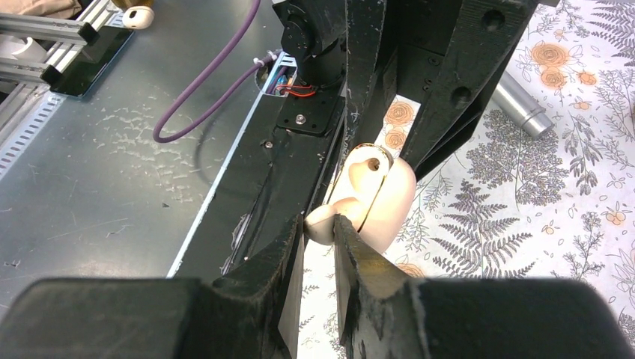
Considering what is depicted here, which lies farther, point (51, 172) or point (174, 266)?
point (51, 172)

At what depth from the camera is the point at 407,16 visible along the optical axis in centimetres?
14.8

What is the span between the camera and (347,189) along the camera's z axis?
167 millimetres

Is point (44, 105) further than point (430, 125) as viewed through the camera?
Yes

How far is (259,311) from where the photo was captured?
45 millimetres

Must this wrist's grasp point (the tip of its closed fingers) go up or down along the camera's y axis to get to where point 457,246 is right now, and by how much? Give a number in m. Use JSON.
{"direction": "down", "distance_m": 0.049}

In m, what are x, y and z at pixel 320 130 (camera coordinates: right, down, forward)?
(0.000, -0.069, 0.422)

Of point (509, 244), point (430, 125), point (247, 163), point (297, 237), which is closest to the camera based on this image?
point (297, 237)

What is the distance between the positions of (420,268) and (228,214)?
0.230 meters

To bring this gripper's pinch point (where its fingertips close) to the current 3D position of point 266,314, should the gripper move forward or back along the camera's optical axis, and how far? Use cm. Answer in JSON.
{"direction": "back", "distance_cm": 10.0}

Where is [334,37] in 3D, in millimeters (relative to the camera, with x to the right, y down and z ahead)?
(15, -164, 364)

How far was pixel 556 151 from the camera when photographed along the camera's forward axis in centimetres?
37.1

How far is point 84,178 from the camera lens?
0.457 metres

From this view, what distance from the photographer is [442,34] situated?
0.147 meters

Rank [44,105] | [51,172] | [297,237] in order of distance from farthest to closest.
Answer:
1. [44,105]
2. [51,172]
3. [297,237]

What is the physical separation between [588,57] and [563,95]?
0.076 metres

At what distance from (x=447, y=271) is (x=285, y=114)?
0.921ft

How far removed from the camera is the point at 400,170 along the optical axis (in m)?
0.145

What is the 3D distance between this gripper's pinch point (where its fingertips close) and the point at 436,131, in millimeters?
69

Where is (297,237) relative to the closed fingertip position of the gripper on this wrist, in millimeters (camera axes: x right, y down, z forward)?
(-8, 2, -30)

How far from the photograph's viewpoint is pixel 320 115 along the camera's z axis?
43.3 cm

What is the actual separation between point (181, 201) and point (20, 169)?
0.286 m

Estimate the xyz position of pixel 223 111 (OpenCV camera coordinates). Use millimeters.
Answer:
(-142, -106, 473)

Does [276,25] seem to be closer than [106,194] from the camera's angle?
No

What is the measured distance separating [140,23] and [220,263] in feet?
1.562

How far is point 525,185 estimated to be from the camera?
36.0 centimetres

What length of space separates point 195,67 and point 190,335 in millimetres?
566
